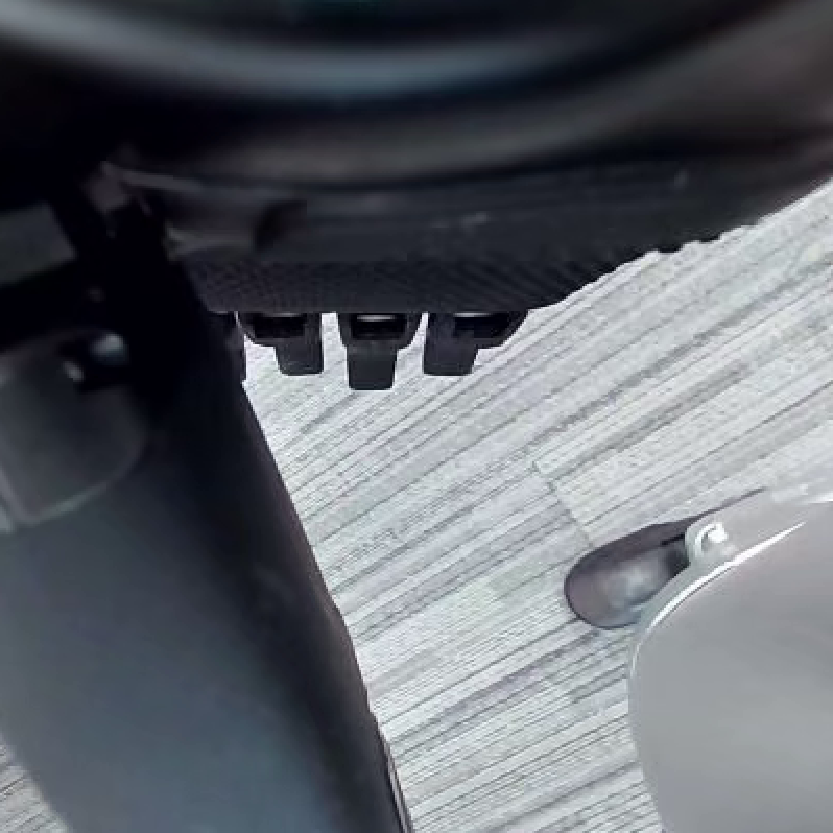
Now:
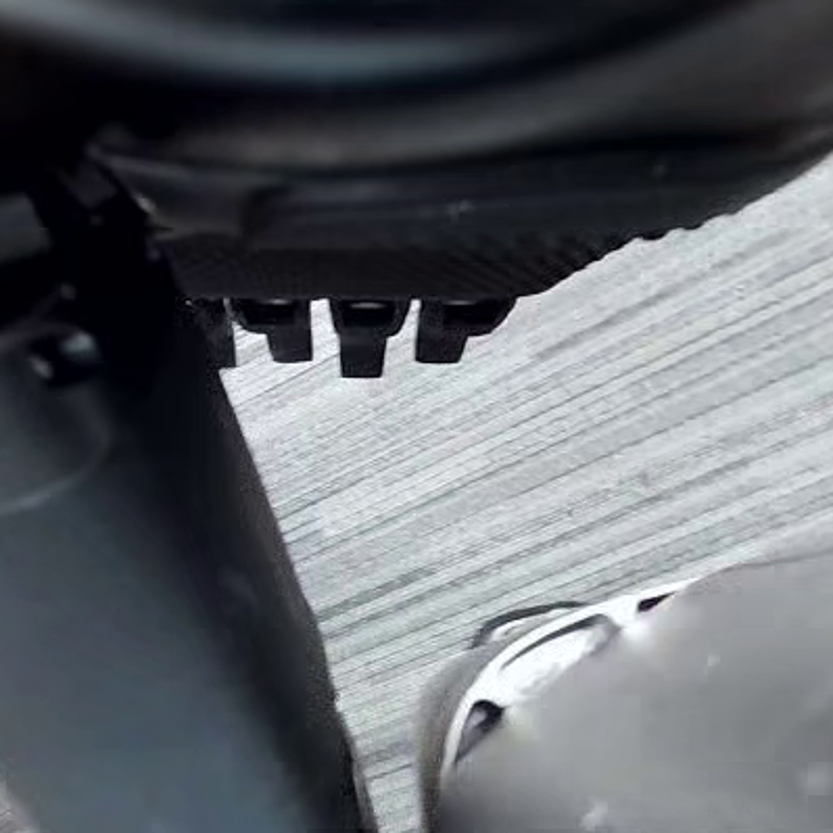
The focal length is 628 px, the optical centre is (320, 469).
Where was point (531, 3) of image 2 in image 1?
on the gripper
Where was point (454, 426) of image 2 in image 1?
hidden
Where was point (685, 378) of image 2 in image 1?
[415, 441]
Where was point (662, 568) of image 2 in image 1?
[413, 610]
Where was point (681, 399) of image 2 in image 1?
[414, 459]
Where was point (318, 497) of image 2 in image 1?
hidden
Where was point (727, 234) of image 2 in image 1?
hidden
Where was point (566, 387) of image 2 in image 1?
[324, 457]
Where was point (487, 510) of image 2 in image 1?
hidden
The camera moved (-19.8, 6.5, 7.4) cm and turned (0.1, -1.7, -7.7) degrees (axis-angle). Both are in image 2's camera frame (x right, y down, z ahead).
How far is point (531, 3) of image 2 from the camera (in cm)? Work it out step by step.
Same point in image 1: it moves with the camera, so can't triangulate
Depth: about 4.1 cm
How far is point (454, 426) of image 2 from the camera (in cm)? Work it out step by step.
Same point in image 1: hidden, so can't triangulate
Depth: about 59.4 cm
